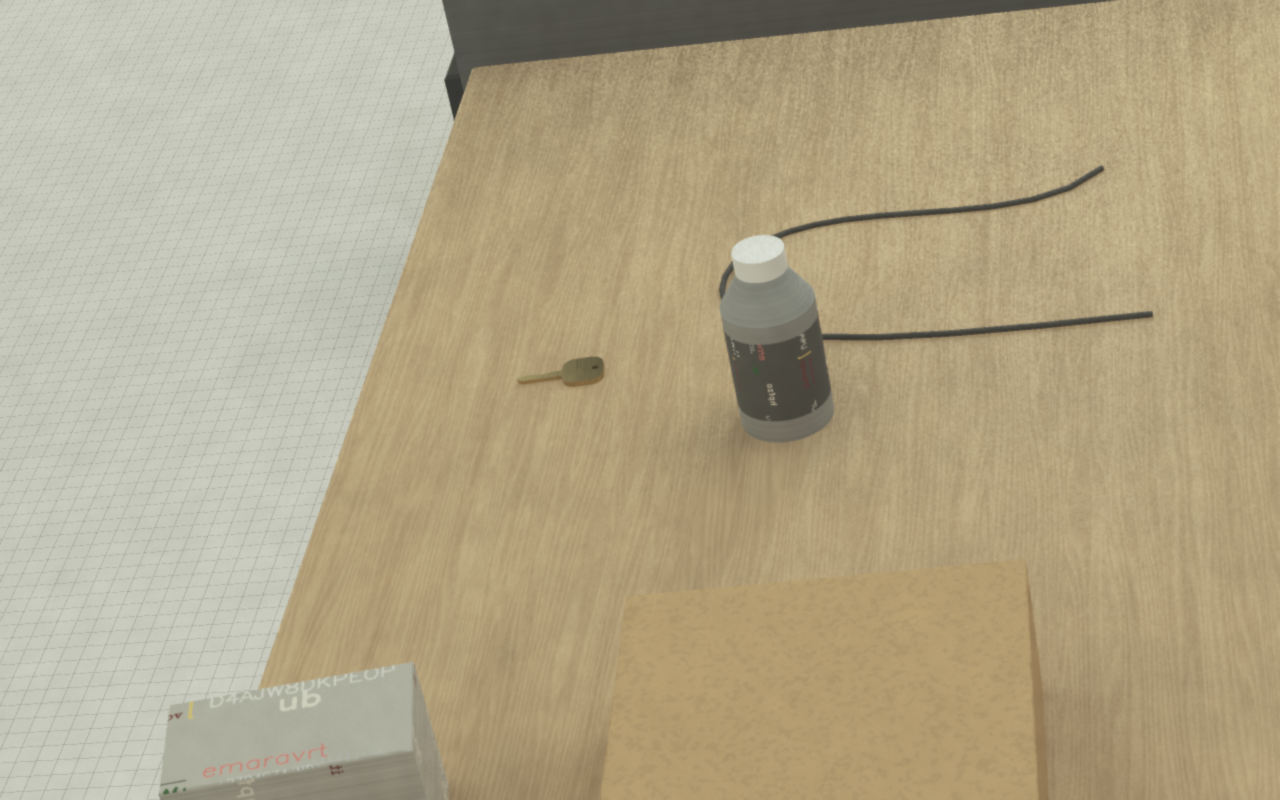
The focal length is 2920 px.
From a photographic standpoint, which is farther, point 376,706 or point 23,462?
point 23,462

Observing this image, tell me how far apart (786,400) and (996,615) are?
30.8 cm

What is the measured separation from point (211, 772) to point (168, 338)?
2.106 m

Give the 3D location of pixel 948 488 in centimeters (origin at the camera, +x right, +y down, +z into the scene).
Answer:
(17.1, 4.9, 162.2)

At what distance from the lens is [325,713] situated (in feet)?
4.665

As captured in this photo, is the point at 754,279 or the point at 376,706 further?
the point at 754,279

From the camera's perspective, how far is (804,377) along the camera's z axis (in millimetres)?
1667

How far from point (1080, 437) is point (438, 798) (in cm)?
43.5

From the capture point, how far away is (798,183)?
1.931 m

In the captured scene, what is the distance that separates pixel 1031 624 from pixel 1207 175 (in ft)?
1.744

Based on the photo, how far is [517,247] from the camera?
1927 millimetres

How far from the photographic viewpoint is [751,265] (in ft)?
5.368

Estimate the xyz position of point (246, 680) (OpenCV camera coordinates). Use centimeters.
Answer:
(-38.8, 27.7, 288.4)

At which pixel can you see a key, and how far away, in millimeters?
(572, 373), 1781 millimeters

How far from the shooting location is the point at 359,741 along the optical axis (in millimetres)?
1400

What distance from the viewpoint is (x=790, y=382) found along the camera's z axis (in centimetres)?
166.5

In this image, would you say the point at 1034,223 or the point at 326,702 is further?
the point at 1034,223

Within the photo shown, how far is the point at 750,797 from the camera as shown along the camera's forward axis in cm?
131.8
